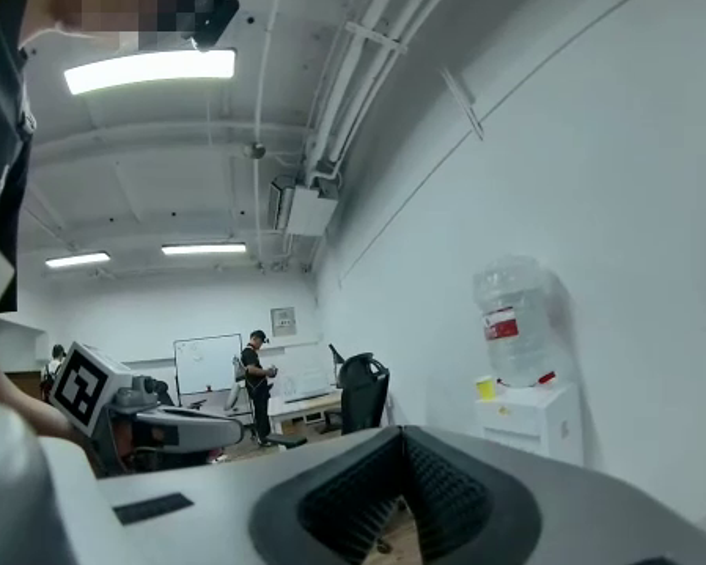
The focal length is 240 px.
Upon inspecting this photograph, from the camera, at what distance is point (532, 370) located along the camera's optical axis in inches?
24.12

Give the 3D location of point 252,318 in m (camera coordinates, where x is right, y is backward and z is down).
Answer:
(-1.880, -4.369, 0.638)

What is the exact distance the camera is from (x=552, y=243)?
71.2 centimetres

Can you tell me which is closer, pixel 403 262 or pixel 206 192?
pixel 403 262

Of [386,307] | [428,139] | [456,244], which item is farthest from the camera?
[386,307]

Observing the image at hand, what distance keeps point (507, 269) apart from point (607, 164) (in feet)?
1.78

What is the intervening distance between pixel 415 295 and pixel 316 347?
3.52 metres

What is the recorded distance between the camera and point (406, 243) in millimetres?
1751

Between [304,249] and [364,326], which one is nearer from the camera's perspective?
[364,326]

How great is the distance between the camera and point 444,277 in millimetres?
1350

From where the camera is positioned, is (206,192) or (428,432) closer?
(428,432)

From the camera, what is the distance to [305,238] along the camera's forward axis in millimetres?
4153

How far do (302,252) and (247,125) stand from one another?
2.62m

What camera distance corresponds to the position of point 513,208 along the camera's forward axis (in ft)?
2.90

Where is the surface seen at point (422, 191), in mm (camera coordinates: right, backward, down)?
(454, -1543, -638)

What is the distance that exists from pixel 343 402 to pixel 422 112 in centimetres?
193.7

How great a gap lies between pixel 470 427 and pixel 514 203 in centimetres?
122.9

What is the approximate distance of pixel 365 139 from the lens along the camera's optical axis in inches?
94.04

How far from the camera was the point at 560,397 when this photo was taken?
20.31 inches

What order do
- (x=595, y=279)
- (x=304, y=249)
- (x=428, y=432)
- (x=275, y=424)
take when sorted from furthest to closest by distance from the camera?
(x=304, y=249) → (x=275, y=424) → (x=595, y=279) → (x=428, y=432)

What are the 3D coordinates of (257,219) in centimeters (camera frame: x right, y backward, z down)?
(-130.2, -319.5, -84.7)

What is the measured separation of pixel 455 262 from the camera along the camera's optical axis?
125.4 cm

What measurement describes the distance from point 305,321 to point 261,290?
1.05 m
